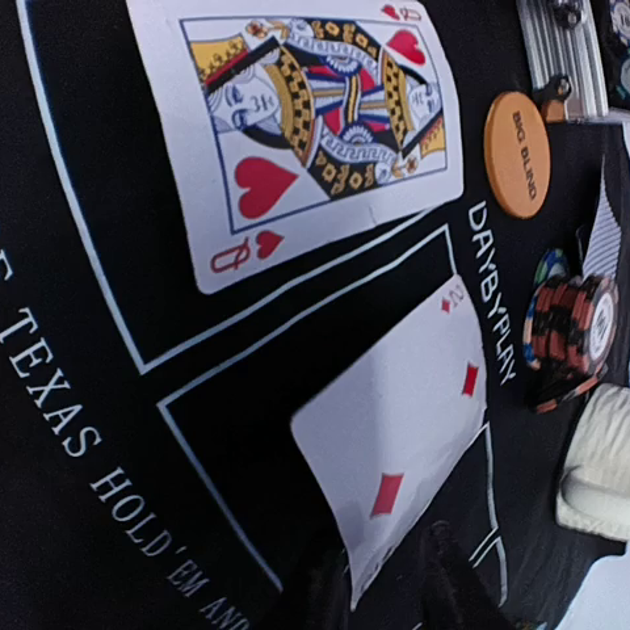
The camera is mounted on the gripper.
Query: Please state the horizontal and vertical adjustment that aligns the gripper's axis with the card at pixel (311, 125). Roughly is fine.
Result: left: 1 cm, up: 9 cm
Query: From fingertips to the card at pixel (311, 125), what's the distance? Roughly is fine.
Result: 9 cm
